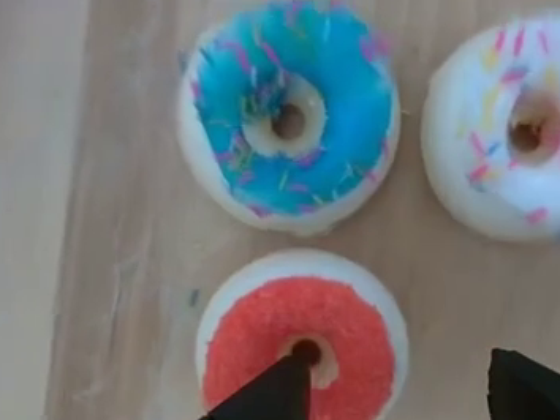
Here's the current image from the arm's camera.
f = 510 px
To end up at the tiny red donut at pixel column 299, row 307, should the white sprinkled donut at pixel column 535, row 112 be nudged left or right? Answer in JSON.
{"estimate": "left"}
From the tiny red donut at pixel column 299, row 307, is the white sprinkled donut at pixel column 535, row 112 down or up in the frame? Answer in JSON.
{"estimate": "up"}
